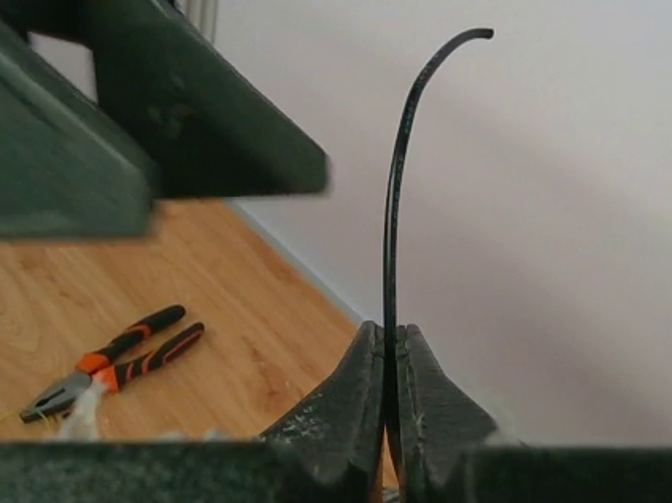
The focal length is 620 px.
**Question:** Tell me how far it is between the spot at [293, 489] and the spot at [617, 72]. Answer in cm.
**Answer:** about 52.3 cm

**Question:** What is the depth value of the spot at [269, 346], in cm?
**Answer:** about 73.5 cm

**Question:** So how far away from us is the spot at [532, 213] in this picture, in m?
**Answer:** about 0.576 m

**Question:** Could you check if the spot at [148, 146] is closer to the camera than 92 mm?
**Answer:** no

